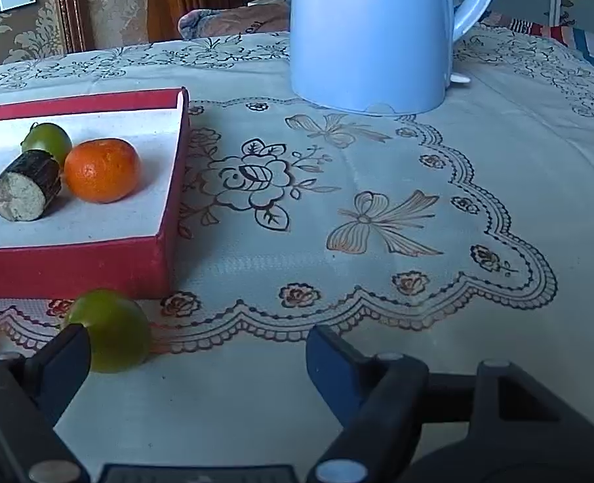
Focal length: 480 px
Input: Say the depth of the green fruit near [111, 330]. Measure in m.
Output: 0.160 m
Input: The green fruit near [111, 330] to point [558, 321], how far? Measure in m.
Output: 0.190 m
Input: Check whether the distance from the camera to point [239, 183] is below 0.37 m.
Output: Yes
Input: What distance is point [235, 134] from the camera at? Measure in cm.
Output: 35.0 cm
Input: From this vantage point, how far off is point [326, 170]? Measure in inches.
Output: 12.1 in
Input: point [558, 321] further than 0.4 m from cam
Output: No
